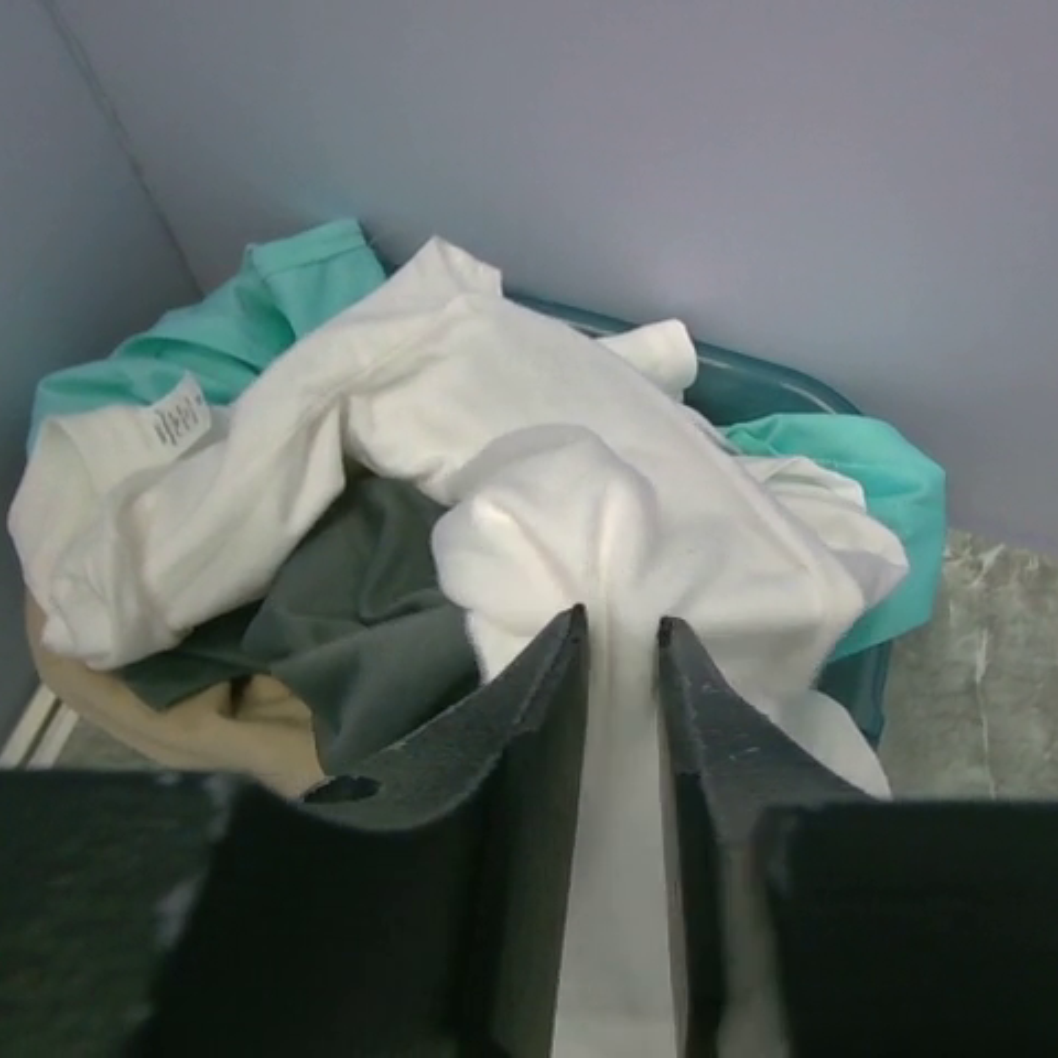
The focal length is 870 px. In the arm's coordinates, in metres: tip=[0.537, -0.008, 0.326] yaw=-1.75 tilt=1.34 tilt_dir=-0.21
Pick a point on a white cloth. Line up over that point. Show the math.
White cloth: pixel (594, 497)
Spot straight below the gripper: (612, 671)
Gap right in the image ≈ -0.005 m
Gap up in the image ≈ 0.038 m
Image right, in the arm's axes = (cos(yaw), sin(yaw)) = (cos(-1.75), sin(-1.75)) = (-0.178, -0.984)
Image up, in the arm's axes = (-sin(yaw), cos(yaw)) = (0.984, -0.178)
Move = gap right × image right + gap up × image up = -0.005 × (-0.178, -0.984) + 0.038 × (0.984, -0.178) = (0.038, -0.002) m
New position = tip + move = (0.537, -0.008) + (0.038, -0.002) = (0.575, -0.010) m
Length of the move = √(0.038² + (-0.002)²) = 0.038 m
Already lined up (within 0.02 m)? 0.038 ≥ 0.02, so no
